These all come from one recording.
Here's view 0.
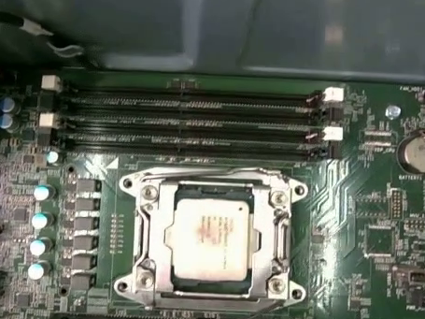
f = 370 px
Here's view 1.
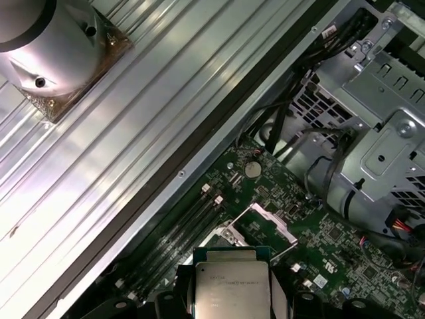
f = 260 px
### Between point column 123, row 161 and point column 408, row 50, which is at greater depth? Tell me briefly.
Point column 123, row 161 is the farther one.

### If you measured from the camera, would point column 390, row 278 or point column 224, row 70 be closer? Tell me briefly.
That's point column 390, row 278.

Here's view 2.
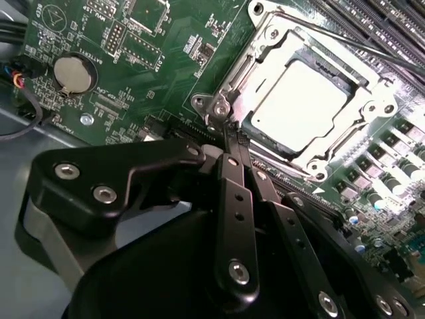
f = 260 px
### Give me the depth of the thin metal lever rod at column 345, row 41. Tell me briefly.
132 millimeters from the camera.

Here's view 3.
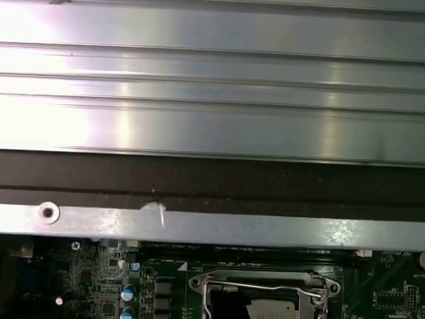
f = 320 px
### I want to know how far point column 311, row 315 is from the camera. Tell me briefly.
About 208 millimeters from the camera.

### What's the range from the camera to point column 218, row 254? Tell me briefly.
Estimated at 214 millimeters.

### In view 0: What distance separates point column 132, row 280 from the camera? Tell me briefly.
I'd say 193 millimeters.

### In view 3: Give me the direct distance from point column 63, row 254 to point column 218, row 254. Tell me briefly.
~106 millimeters

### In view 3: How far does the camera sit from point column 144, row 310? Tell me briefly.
Around 210 millimeters.

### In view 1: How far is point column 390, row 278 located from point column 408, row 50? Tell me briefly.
Roughly 249 millimeters.

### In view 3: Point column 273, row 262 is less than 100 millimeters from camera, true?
No

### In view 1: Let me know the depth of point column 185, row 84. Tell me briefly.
It's 368 millimeters away.

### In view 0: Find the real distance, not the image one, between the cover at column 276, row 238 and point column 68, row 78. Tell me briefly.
Around 144 millimeters, point to point.

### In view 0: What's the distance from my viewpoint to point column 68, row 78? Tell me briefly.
That's 205 millimeters.

